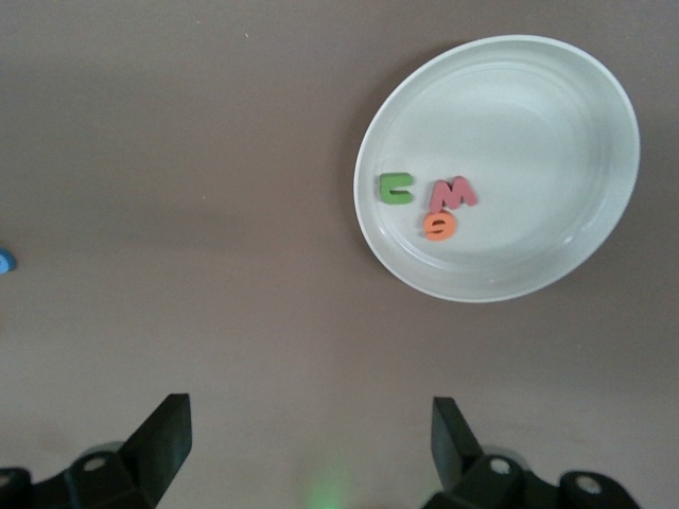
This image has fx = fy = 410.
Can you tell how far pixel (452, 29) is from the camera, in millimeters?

270 millimeters

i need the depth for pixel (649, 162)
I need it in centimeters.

30.3 centimeters

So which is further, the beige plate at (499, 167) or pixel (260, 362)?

pixel (260, 362)

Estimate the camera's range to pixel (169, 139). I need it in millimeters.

318 millimeters

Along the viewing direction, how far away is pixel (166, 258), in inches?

14.6 inches

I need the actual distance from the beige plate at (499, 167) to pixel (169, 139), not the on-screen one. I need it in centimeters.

25.4 centimeters

